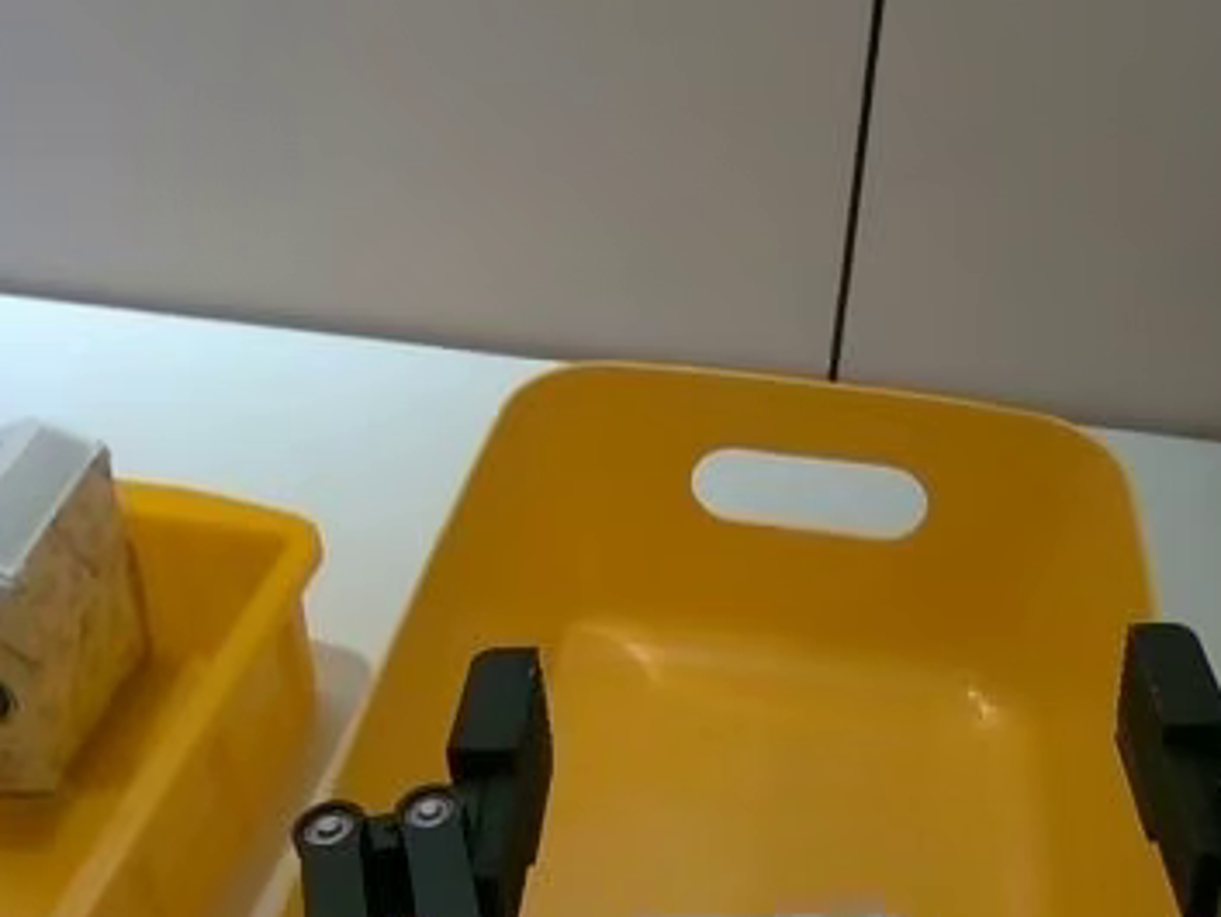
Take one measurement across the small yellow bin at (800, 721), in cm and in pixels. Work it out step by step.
Physical size: about 17.3 cm
Opposite edges: (750, 378), (772, 910)
Apparent size = sqrt((772 - 750)^2 + (910 - 378)^2) = 532 px
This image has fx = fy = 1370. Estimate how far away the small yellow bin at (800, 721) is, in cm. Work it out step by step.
Depth = focal length * physical size / apparent size = 1370 * 17.3 / 532 = 44.6 cm
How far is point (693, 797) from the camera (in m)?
0.464
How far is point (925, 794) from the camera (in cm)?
47.2
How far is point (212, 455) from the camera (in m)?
0.577
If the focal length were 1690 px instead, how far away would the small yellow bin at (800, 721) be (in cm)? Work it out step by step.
Depth = focal length * physical size / apparent size = 1690 * 17.3 / 532 = 55.0 cm
